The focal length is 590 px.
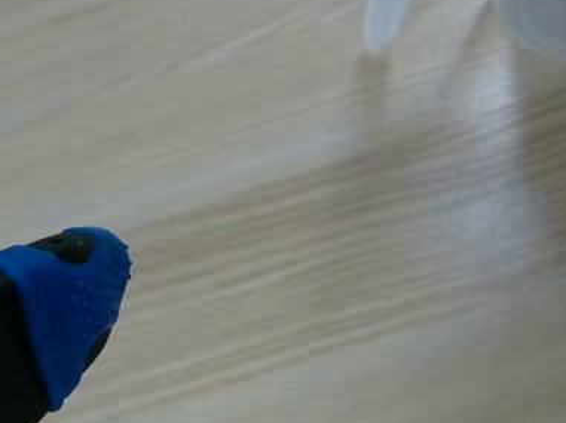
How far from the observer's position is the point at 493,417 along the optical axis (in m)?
0.206

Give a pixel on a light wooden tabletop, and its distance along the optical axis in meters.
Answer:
[131, 82], 0.298 meters

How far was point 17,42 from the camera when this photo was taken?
0.324 meters

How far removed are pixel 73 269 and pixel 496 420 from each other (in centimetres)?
16.9

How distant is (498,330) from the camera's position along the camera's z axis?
218 mm

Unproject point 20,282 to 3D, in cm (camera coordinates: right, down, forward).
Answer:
(-3.8, 1.0, 8.6)

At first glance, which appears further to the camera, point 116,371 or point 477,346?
point 116,371

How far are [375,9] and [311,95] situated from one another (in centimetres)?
5.7

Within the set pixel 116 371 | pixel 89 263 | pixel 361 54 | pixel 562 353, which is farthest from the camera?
pixel 361 54

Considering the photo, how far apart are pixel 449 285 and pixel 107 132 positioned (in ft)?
0.576

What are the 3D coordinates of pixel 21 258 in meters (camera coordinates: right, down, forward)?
(-0.039, 0.007, 0.090)

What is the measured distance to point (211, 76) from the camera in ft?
0.953

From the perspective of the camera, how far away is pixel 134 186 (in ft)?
0.897

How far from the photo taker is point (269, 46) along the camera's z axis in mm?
291

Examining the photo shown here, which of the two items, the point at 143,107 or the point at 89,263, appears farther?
the point at 143,107

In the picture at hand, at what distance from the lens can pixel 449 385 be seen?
0.213 meters

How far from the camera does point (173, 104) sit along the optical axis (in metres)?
0.288

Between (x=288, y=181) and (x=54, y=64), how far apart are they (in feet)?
0.483
